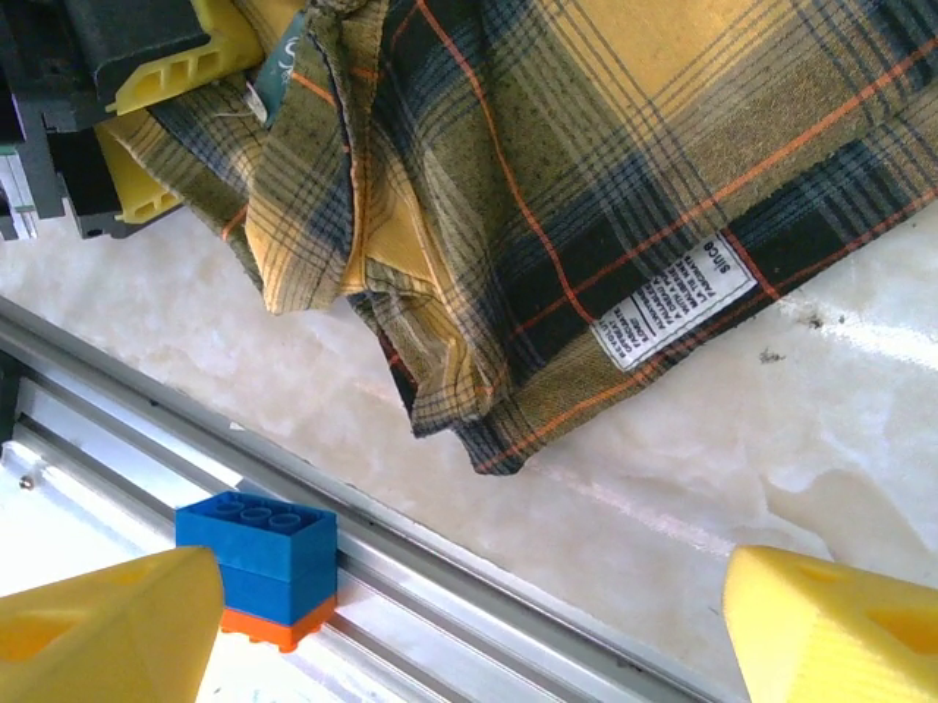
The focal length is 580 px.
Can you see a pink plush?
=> no
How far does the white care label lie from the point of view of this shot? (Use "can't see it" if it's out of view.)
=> roughly 17.9 cm
